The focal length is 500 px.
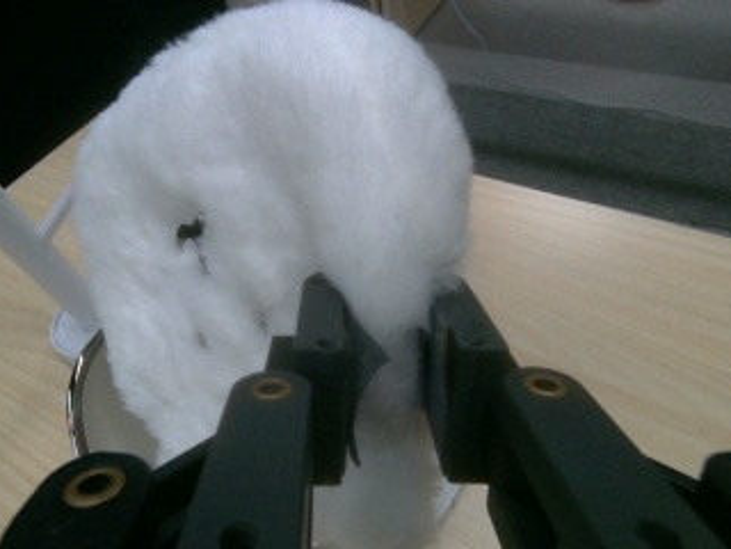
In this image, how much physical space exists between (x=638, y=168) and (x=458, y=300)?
1.40 meters

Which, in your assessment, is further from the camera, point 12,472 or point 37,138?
point 37,138

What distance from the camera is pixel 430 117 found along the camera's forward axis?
89mm

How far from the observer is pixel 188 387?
138mm

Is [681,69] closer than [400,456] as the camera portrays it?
No

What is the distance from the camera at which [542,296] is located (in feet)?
0.95

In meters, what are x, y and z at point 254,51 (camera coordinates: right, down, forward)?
(-0.020, -0.040, 0.087)

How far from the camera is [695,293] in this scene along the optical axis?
28.0 cm

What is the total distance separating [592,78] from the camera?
150.7 centimetres

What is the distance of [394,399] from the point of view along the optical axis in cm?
9.6

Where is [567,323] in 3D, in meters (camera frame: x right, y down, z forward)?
(0.109, 0.027, 0.277)

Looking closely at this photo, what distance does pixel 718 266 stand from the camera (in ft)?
0.95

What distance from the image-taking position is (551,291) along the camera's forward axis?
0.29 m

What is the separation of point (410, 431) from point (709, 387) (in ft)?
0.70

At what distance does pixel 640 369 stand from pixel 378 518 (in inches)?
7.68

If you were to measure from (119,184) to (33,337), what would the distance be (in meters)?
0.24

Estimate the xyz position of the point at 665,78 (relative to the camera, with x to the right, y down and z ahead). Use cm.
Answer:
(86.0, -56.1, 147.2)

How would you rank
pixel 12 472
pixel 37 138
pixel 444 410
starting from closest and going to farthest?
pixel 444 410
pixel 12 472
pixel 37 138

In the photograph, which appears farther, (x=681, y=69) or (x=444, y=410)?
(x=681, y=69)

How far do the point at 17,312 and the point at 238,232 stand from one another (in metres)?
0.31

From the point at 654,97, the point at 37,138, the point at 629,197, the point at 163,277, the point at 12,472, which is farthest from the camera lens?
the point at 654,97

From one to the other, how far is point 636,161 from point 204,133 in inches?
56.20

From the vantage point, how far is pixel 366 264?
8.9cm
